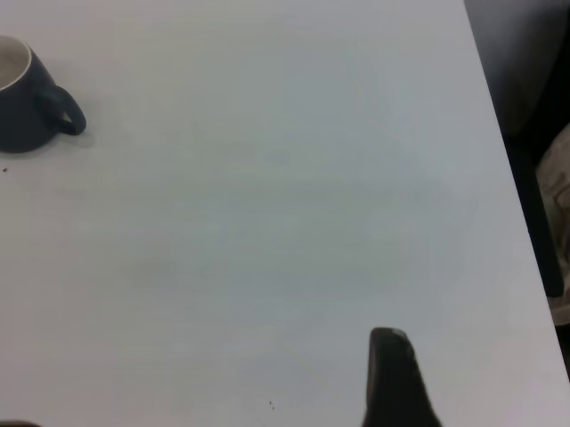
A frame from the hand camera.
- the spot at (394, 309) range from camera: 19.4 inches
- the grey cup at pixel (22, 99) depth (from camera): 19.7 inches
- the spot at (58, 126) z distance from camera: 22.0 inches
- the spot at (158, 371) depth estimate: 18.2 inches
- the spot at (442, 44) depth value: 25.7 inches
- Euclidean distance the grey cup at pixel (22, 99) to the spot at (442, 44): 18.3 inches
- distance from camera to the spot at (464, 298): 19.6 inches
